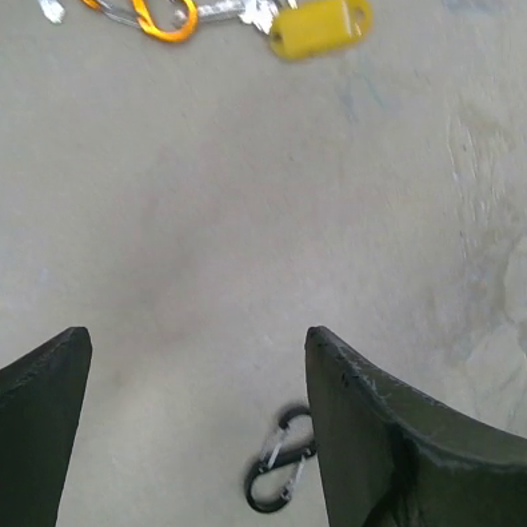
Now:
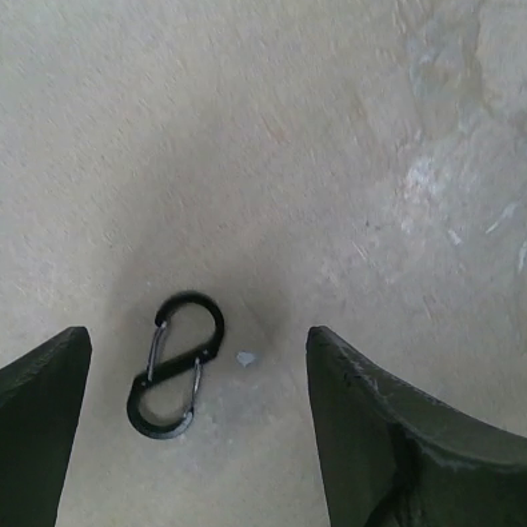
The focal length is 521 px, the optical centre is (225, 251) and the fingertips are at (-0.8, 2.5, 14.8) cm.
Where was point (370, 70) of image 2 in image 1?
[442, 279]
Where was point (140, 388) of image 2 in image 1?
[256, 474]
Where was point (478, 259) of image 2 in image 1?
[487, 409]
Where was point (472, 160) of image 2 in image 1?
[492, 345]
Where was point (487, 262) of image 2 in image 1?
[492, 412]
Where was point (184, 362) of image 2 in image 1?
[292, 457]
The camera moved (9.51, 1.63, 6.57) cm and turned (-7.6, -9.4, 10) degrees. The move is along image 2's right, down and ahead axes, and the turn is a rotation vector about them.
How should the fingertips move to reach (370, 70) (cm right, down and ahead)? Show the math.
In image 1: (442, 279)
Lens distortion: small
Without the rotation = (442, 279) rotated by (7.6, 9.4, -10) degrees = (548, 160)
Disparity in x = 548 − 370 = 178 px
Pixels from centre = 548 − 225 = 323 px
Depth = (focal length × move right − pixels from centre × move ahead) ÷ disparity = (521 × 9.51 − 323 × 6.57) ÷ 178 = (4954.71 − 2122.11) ÷ 178 = 2832.6 ÷ 178 = 15.9 cm
Right of the camera = (x − centre x) × depth ÷ focal length = (370 − 225) × 15.9 ÷ 521 = 4.4 cm
Down from the camera = (y − centre y) × depth ÷ focal length = (70 − 251) × 15.9 ÷ 521 = -5.5 cm
From the fingertips = (right, down, depth) − fingertips = (4.4, -5.5, 15.9) − (-0.8, 2.5, 14.8) = (5.2, -8.0, 1.1) cm
Between the fingers? no
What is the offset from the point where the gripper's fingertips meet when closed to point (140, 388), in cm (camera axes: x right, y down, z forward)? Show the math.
In image 1: (256, 474)
Lens distortion: small
Without the rotation = (256, 474) rotated by (7.6, 9.4, -10) degrees = (372, 386)
Disparity in x = 372 − 140 = 232 px
Pixels from centre = 372 − 225 = 147 px
Depth = (focal length × move right − pixels from centre × move ahead) ÷ disparity = (521 × 9.51 − 147 × 6.57) ÷ 232 = (4954.71 − 965.79) ÷ 232 = 3988.92 ÷ 232 = 17.2 cm
Right of the camera = (x − centre x) × depth ÷ focal length = (140 − 225) × 17.2 ÷ 521 = -2.8 cm
Down from the camera = (y − centre y) × depth ÷ focal length = (388 − 251) × 17.2 ÷ 521 = 4.5 cm
From the fingertips = (right, down, depth) − fingertips = (-2.8, 4.5, 17.2) − (-0.8, 2.5, 14.8) = (-2.0, 2.0, 2.4) cm
Between the fingers? no
